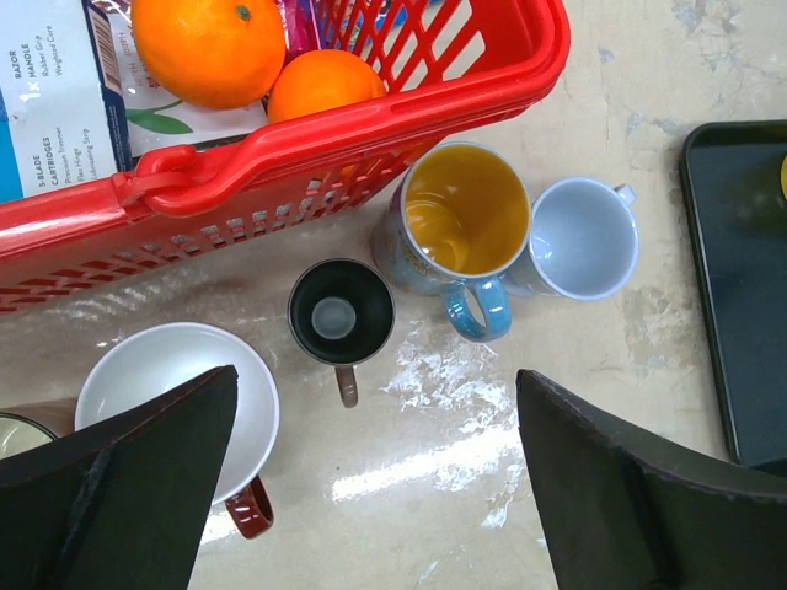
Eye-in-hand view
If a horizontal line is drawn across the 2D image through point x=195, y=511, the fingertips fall above it.
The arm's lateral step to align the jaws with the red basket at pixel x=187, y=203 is 5.3 centimeters left.
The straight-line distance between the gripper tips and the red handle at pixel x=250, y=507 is 19.8 centimeters.
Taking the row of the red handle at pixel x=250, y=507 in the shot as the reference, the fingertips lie above it.
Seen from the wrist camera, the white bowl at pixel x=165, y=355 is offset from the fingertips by 14.7 centimeters left.
